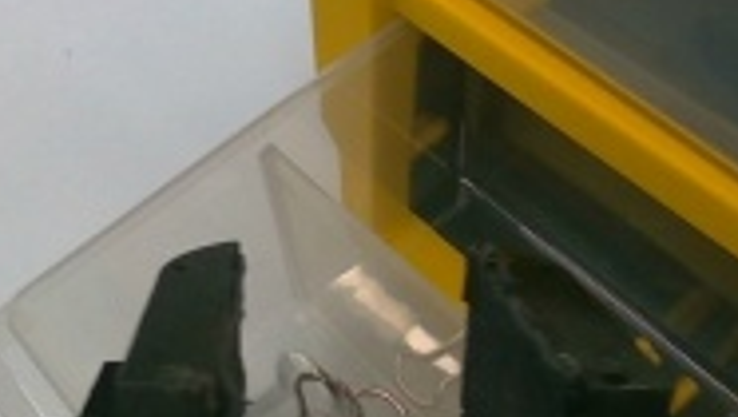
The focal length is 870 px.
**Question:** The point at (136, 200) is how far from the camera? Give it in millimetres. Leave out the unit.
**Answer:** 308

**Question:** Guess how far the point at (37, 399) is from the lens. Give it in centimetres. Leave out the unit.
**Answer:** 15.6

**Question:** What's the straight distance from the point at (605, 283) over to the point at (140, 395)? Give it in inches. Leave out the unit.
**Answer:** 7.9

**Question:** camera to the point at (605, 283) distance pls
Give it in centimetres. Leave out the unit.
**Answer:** 25.4

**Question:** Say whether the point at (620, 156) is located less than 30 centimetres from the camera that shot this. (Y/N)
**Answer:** Y.

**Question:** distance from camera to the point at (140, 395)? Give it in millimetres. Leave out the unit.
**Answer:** 74

